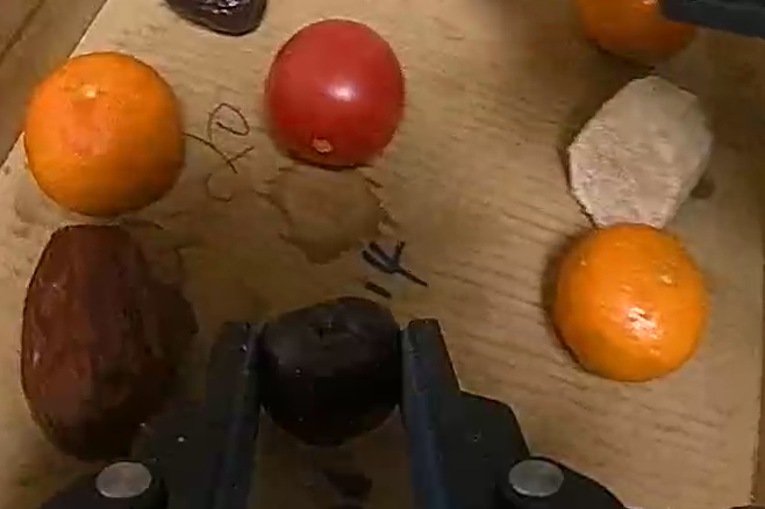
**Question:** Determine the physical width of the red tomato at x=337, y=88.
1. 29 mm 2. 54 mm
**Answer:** 1

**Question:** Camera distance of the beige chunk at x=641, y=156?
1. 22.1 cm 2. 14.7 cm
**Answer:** 2

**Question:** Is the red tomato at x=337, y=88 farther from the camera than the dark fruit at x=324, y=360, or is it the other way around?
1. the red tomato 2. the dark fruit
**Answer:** 1

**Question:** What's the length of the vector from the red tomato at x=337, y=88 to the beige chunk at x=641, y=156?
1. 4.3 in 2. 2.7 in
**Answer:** 2

